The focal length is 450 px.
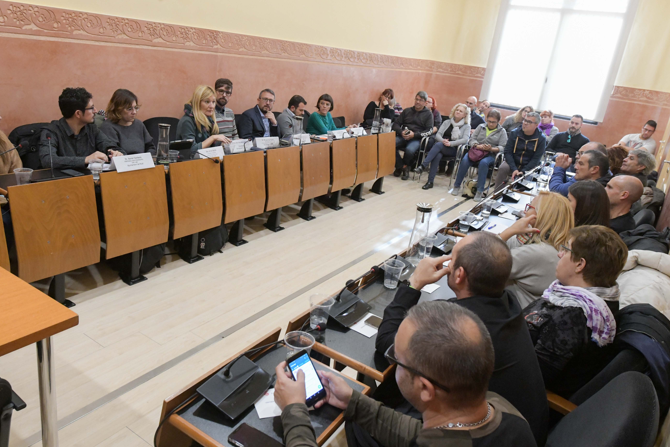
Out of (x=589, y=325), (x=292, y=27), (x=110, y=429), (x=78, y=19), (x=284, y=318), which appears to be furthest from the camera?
(x=292, y=27)

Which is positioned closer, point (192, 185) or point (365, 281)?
point (365, 281)

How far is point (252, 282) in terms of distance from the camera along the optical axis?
3290 millimetres

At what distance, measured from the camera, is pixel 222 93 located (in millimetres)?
4202

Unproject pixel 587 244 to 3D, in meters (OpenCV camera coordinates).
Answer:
(0.96, 0.08, 1.77)

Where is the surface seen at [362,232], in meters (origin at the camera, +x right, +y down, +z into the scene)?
(0.27, 0.08, 4.52)

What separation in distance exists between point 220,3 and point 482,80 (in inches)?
236

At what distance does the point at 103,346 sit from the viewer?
244 cm

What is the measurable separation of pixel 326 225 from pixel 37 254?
2.63m

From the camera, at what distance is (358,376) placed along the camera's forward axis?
68.9 inches

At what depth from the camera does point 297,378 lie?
1.27 m

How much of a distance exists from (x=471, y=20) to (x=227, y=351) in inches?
332

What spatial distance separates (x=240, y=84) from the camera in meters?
5.05

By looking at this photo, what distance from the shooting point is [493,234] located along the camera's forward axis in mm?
1608

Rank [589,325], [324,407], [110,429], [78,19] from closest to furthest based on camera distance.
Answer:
[324,407] < [589,325] < [110,429] < [78,19]

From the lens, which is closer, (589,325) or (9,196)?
(589,325)

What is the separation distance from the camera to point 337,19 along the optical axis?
20.2ft

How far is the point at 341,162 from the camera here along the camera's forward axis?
489 cm

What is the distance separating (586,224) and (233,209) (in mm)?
2476

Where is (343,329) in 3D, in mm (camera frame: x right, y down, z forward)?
(32, 399, 1717)

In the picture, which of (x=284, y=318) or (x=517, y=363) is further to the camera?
(x=284, y=318)

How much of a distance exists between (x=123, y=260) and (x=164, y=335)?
80 cm

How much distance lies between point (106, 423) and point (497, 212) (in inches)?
113
